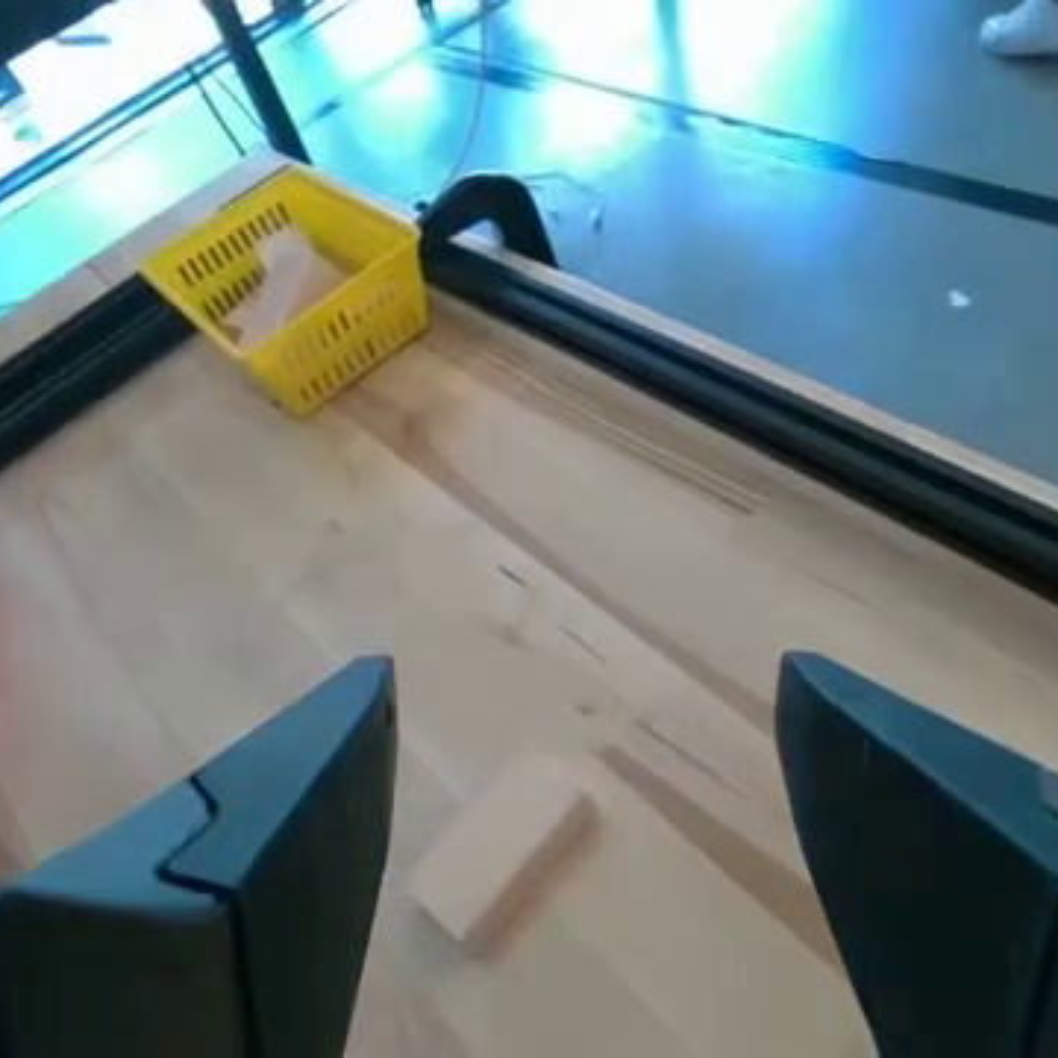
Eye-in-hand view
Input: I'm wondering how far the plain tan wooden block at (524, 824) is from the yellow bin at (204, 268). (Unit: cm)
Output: I'd say 40.4 centimeters.
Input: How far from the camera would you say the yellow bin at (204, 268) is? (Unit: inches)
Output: Around 22.2 inches.
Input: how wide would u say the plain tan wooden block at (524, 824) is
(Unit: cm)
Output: 3.3 centimeters
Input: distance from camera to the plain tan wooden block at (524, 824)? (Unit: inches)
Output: Roughly 11.9 inches from the viewpoint.
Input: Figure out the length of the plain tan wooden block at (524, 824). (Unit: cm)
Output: 6.0 centimeters, roughly.
